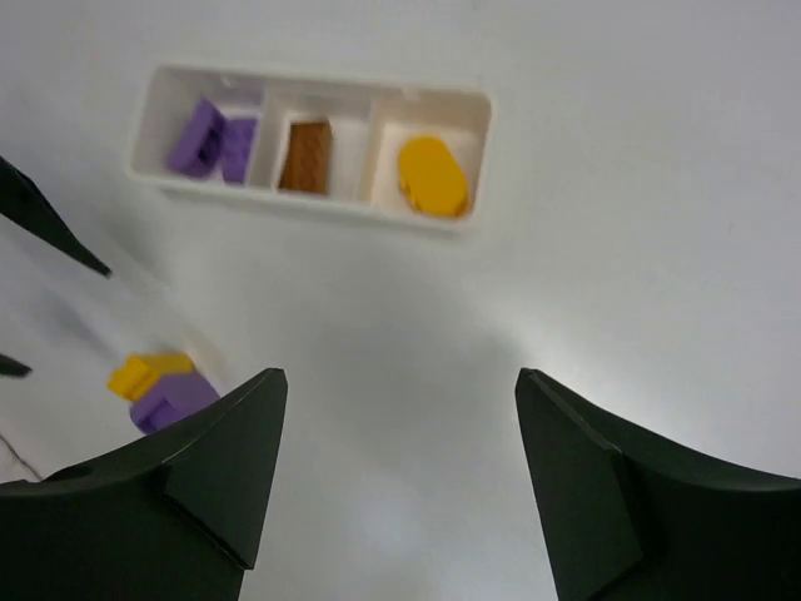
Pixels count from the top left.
If the goal is clearance from the yellow lego at pixel column 134, row 378, is the correct sideways move for the gripper right or left? Format: JSON

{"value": "right"}

If the yellow lego at pixel column 134, row 378 had to go to where the purple lego at pixel column 179, row 395 is, what would the move be in the camera's left/right, up/down and forward/back directions? Measure in cm. Positive means right and down and forward. Format: JSON

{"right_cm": 2.9, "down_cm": 1.3, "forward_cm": 0.8}

